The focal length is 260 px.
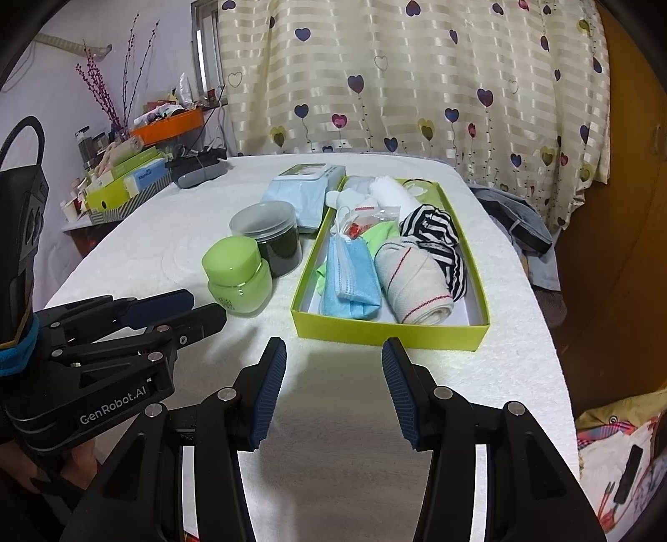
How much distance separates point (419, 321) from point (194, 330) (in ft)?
0.485

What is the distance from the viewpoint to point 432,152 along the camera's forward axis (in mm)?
720

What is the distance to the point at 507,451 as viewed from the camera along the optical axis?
0.047 metres

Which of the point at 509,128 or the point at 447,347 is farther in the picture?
the point at 509,128

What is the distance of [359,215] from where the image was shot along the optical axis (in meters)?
0.259

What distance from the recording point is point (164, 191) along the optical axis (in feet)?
1.821

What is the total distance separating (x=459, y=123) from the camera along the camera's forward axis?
609 mm

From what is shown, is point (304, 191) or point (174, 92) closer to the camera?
point (304, 191)

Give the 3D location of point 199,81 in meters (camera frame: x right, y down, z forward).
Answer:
(-0.521, -0.782, 0.686)

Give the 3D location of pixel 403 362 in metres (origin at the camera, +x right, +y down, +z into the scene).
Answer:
(0.028, 0.033, 0.094)

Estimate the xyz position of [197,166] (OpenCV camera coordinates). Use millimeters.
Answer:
(-327, -275, 521)

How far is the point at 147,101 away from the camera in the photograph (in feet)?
1.987

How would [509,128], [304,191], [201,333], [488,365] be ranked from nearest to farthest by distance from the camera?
[201,333] → [488,365] → [304,191] → [509,128]

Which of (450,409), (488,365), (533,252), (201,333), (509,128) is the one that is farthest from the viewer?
(509,128)

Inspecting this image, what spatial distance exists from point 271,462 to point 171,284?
9.35 inches

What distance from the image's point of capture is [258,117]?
2.176 ft

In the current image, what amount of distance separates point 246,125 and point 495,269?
30.02 inches

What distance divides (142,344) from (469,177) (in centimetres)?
95.7

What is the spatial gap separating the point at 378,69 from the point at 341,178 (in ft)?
1.594

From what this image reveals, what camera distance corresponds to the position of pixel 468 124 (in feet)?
2.043

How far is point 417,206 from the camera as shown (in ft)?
0.876

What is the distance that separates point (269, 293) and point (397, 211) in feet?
0.516

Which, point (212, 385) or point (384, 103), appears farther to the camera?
point (384, 103)
